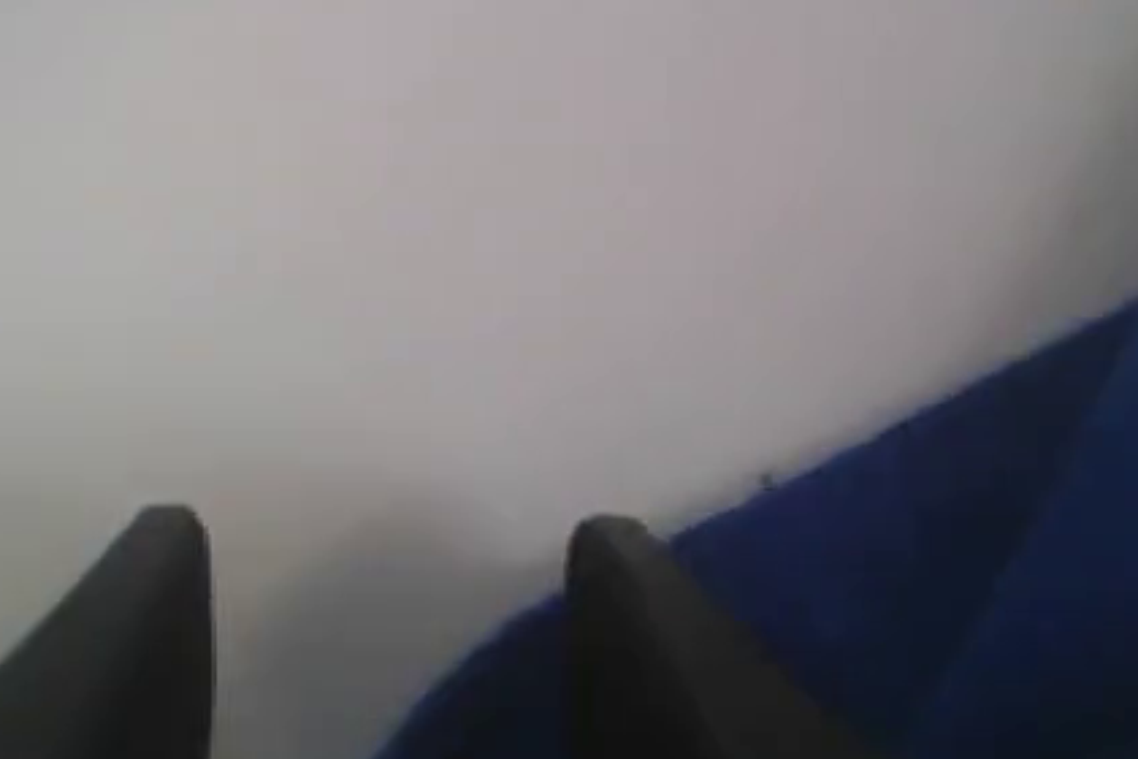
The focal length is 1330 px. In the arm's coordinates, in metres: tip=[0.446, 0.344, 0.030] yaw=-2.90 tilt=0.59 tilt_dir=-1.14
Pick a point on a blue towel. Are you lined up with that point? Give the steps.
Blue towel: pixel (930, 673)
Going straight down, the gripper lands at: (393, 610)
Offset right in the picture: about 0.051 m
Offset up in the picture: about -0.004 m
Picture right, in the arm's axes = (cos(yaw), sin(yaw)) = (cos(-2.90), sin(-2.90)) = (-0.971, -0.239)
Picture up, in the arm's axes = (-sin(yaw), cos(yaw)) = (0.239, -0.971)
Move = offset right * picture right + offset up * picture up = 0.051 * (-0.971, -0.239) + (-0.004) * (0.239, -0.971) = (-0.050, -0.008) m
Goal = tip + move = (0.446, 0.344) + (-0.050, -0.008) = (0.396, 0.336) m
Length of the move = sqrt((-0.050)^2 + (-0.008)^2) = 0.051 m
Lined up (within 0.02 m)? 0.051 >= 0.02, so no
